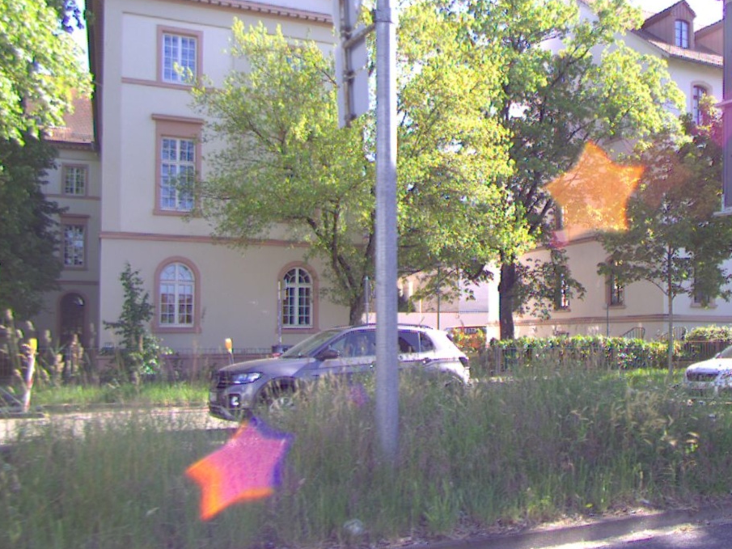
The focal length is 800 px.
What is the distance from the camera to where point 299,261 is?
1140 inches

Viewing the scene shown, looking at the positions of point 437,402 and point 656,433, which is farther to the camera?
point 437,402

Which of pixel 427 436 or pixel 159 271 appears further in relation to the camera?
pixel 159 271

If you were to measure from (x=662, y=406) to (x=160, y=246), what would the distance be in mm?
22846

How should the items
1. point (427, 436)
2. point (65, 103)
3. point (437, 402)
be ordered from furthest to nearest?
point (65, 103), point (437, 402), point (427, 436)

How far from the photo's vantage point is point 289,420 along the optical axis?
5803 millimetres

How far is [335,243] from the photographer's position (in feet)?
83.6

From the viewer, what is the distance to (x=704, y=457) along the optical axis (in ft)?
20.7

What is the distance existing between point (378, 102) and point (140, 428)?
2716 millimetres

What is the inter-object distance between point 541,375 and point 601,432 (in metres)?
0.74

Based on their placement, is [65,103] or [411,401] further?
[65,103]

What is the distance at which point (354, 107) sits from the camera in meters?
6.43

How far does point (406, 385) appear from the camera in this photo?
24.6 feet

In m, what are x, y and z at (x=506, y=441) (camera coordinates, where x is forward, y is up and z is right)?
(6.02, -1.23, 1.09)

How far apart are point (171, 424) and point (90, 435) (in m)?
0.52

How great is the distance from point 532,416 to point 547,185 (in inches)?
1339

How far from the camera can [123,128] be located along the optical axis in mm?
27442

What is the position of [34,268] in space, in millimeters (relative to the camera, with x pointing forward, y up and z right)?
(27406, 160, -10676)

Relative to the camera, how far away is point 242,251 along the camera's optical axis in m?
28.2

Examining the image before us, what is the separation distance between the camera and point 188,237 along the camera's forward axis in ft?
91.0

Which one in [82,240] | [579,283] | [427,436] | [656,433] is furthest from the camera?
[82,240]

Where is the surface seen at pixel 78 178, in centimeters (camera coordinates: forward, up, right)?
(5072, 550, -1710)

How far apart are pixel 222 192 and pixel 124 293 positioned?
4319 millimetres
